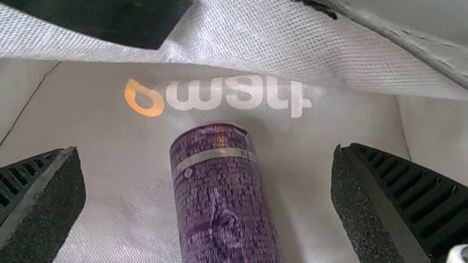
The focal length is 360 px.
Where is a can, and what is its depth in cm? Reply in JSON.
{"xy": [229, 234], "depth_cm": 19.1}
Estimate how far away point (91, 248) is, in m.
0.207
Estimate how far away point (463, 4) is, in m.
0.131
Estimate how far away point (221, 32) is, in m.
0.128
